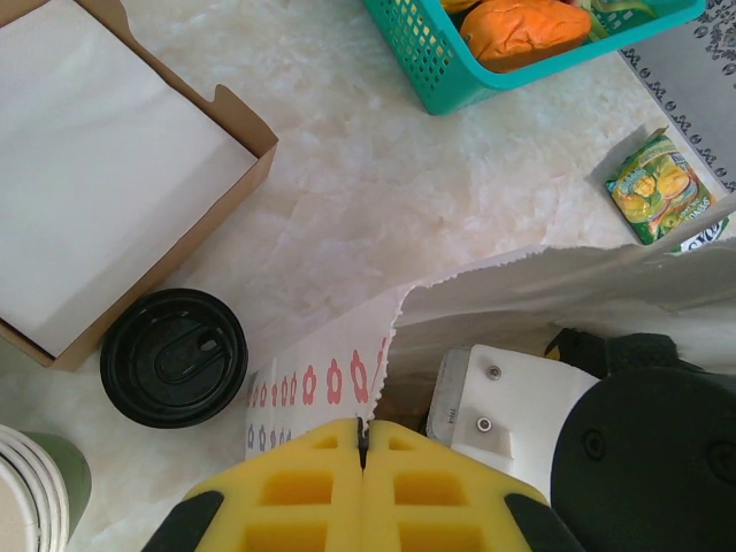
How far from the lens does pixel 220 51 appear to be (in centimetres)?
39.2

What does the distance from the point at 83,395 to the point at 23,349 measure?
0.049m

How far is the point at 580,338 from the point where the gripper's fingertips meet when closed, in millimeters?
158

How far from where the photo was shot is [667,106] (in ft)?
2.113

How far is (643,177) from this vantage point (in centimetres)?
48.9

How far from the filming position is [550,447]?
15.8 cm

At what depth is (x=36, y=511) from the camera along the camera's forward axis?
0.160 m

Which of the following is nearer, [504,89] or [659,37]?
[504,89]

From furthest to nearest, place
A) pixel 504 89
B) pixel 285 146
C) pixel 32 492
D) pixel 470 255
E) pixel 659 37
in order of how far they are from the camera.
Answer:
1. pixel 659 37
2. pixel 470 255
3. pixel 285 146
4. pixel 504 89
5. pixel 32 492

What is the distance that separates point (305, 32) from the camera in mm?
425

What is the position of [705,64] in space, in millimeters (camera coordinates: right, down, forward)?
(452, -281, 586)

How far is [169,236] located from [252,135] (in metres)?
0.098

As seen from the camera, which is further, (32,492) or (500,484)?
(32,492)

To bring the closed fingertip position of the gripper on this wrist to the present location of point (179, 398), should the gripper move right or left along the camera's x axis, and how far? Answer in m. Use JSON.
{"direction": "left", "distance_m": 0.118}

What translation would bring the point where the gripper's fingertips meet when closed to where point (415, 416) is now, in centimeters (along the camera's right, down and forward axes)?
(4.1, 7.0, 25.1)

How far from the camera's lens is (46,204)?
302 millimetres

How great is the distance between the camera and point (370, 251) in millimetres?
392

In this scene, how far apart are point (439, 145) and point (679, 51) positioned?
0.419 m

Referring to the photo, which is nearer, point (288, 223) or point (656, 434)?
point (656, 434)

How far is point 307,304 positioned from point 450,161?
205mm

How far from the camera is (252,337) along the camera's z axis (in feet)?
1.123

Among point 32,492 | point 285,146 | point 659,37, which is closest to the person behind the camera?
point 32,492

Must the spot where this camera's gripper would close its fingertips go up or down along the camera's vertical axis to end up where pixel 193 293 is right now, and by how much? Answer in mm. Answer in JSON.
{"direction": "up", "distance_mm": 25}

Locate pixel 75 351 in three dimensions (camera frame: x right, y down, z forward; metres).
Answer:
(-0.172, 0.043, 0.270)

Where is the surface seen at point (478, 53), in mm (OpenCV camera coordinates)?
(107, -204, 406)

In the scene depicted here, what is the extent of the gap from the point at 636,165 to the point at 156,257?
0.494 meters

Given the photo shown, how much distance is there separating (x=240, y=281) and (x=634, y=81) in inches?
21.86
